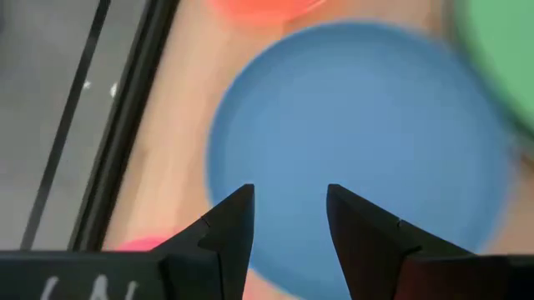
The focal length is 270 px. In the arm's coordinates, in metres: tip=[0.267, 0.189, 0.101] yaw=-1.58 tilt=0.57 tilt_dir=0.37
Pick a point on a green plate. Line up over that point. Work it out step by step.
Green plate: pixel (496, 21)
Where the gripper would land: (315, 200)
Error right in the image: about 0.125 m
Error up in the image: about 0.116 m
Image right, in the arm's axes = (cos(yaw), sin(yaw)) = (cos(-1.58), sin(-1.58)) = (-0.009, -1.000)
Image up, in the arm's axes = (-sin(yaw), cos(yaw)) = (1.000, -0.009)
Move = error right * image right + error up * image up = 0.125 * (-0.009, -1.000) + 0.116 * (1.000, -0.009) = (0.115, -0.126) m
New position = tip + move = (0.267, 0.189) + (0.115, -0.126) = (0.382, 0.063) m
Distance to move = sqrt(0.115^2 + (-0.126)^2) = 0.171 m
Lined up before the move (within 0.02 m)? 0.171 >= 0.02, so no
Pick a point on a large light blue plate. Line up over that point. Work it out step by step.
Large light blue plate: pixel (356, 109)
Where the gripper would land: (315, 200)
Error right in the image: about 0.035 m
Error up in the image: about 0.070 m
Image right, in the arm's axes = (cos(yaw), sin(yaw)) = (cos(-1.58), sin(-1.58)) = (-0.009, -1.000)
Image up, in the arm's axes = (-sin(yaw), cos(yaw)) = (1.000, -0.009)
Move = error right * image right + error up * image up = 0.035 * (-0.009, -1.000) + 0.070 * (1.000, -0.009) = (0.070, -0.036) m
New position = tip + move = (0.267, 0.189) + (0.070, -0.036) = (0.337, 0.153) m
Distance to move = sqrt(0.070^2 + (-0.036)^2) = 0.079 m
Lined up before the move (within 0.02 m)? 0.079 >= 0.02, so no
